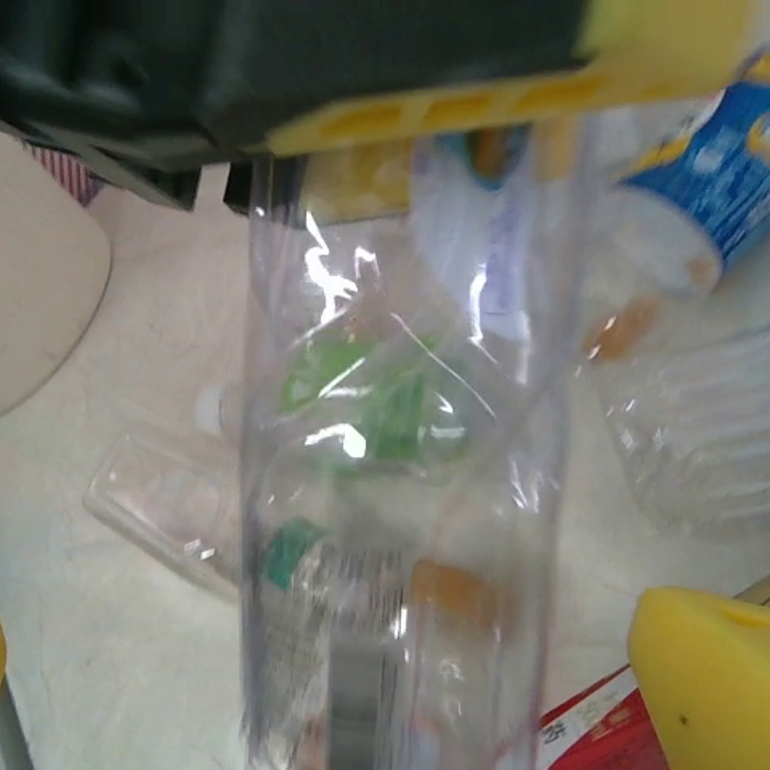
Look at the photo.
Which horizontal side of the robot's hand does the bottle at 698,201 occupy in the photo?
right
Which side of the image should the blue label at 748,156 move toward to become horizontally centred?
left
